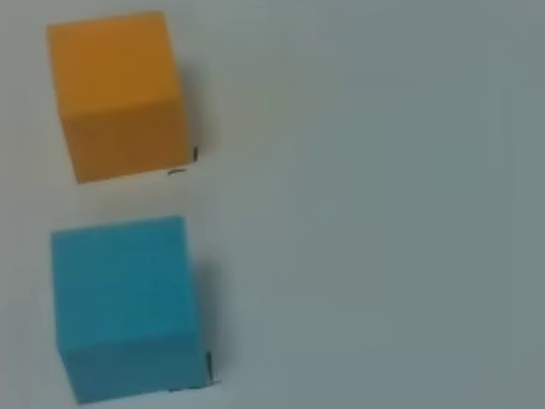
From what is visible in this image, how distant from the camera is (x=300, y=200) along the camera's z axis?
16.98 inches

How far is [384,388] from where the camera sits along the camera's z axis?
0.391m

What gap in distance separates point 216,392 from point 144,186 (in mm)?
84

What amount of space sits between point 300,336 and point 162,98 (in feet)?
0.299

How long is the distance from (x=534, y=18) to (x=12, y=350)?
0.775 feet

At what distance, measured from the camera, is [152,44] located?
0.418 m

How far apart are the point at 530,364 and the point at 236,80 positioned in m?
0.154

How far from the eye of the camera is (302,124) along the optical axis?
45.0 centimetres

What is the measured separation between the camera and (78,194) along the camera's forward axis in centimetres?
43.2

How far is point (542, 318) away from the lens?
404 millimetres

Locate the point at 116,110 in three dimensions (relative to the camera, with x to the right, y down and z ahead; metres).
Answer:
(-0.051, -0.031, 0.406)

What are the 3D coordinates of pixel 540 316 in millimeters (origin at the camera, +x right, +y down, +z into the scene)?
(90, 38, 404)

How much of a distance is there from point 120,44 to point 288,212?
0.081m

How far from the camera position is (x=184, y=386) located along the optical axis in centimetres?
38.8

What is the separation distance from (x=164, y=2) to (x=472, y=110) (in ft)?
0.423

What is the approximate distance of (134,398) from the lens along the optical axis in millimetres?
389

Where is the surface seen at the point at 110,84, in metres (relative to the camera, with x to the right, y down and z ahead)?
(-0.053, -0.040, 0.408)

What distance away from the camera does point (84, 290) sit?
0.365 meters

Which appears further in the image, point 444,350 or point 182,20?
point 182,20
